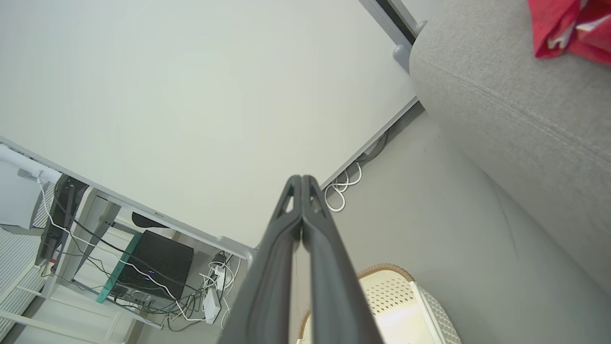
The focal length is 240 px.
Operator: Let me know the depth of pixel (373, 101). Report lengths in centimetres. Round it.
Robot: 73 centimetres
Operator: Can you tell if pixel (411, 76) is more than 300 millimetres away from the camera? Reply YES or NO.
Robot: YES
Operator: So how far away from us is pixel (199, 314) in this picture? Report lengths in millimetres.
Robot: 1323 millimetres
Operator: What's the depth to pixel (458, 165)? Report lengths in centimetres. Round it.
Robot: 58 centimetres
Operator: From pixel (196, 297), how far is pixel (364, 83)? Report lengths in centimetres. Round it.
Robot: 159 centimetres
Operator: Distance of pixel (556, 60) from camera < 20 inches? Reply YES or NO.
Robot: YES
